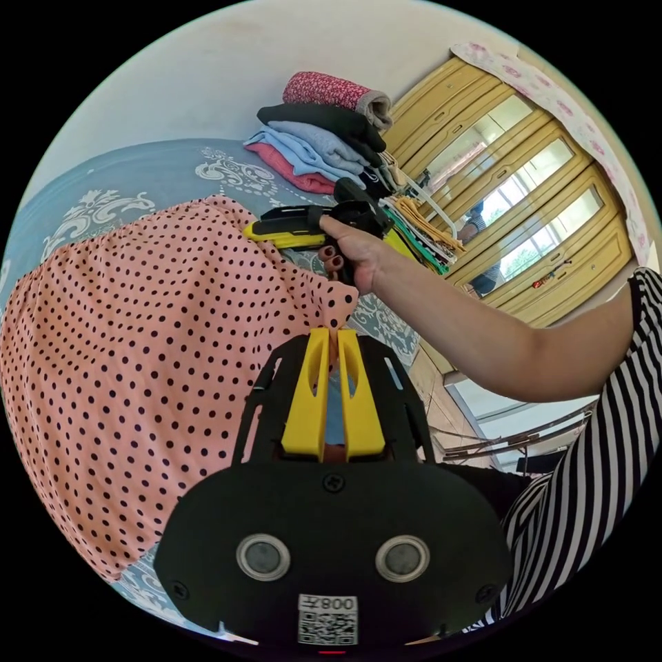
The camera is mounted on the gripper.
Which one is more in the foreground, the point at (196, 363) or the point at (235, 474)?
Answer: the point at (235, 474)
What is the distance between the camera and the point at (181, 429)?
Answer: 13.3 centimeters
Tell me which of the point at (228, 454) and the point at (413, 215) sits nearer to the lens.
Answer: the point at (228, 454)
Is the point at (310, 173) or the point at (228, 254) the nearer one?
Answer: the point at (228, 254)
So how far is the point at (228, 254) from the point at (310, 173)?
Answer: 43.7 centimeters
